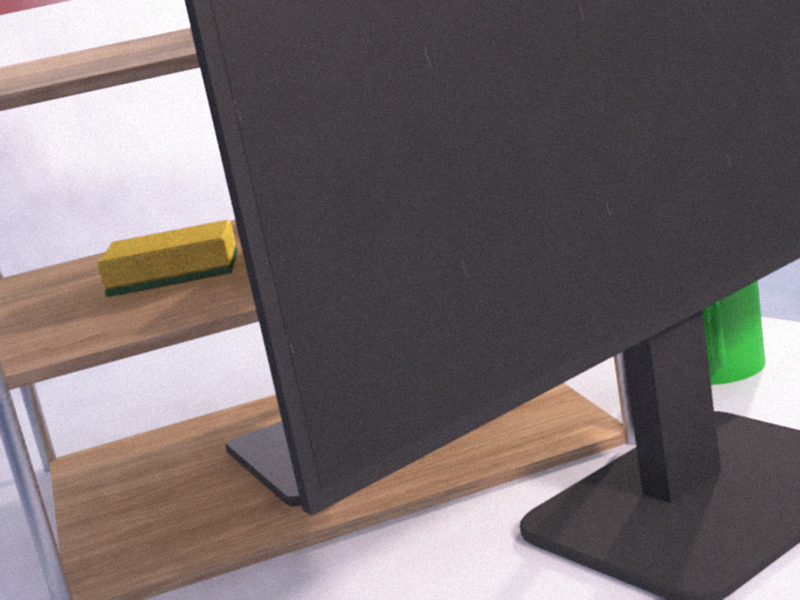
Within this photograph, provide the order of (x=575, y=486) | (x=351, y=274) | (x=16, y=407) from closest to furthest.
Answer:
(x=351, y=274), (x=575, y=486), (x=16, y=407)

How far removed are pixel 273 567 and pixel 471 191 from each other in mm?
344

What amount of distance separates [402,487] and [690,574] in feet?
0.839

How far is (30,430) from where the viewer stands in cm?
122.1

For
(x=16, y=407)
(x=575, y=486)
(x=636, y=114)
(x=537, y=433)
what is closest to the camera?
(x=636, y=114)

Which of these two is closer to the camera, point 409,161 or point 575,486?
point 409,161

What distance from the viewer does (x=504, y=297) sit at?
2.272 ft

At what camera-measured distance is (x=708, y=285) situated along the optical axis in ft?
2.646

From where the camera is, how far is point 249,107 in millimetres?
574

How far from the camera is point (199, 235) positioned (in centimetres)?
94.5

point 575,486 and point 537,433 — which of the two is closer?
point 575,486

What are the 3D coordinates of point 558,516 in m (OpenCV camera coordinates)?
(0.109, 0.149, 0.839)

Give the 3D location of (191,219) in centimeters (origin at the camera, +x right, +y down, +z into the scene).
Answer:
(-25.3, -9.8, 148.0)

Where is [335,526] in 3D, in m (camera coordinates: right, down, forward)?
(-0.047, 0.165, 0.888)

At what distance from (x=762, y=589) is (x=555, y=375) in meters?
0.179

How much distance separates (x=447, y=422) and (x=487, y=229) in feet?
0.359

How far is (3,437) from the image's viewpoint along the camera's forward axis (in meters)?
0.794

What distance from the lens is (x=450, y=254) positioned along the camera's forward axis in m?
0.663

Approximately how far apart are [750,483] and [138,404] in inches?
25.39

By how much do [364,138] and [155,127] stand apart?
2.850 ft

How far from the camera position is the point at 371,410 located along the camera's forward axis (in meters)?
0.643

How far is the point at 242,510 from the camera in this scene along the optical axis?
94.0cm
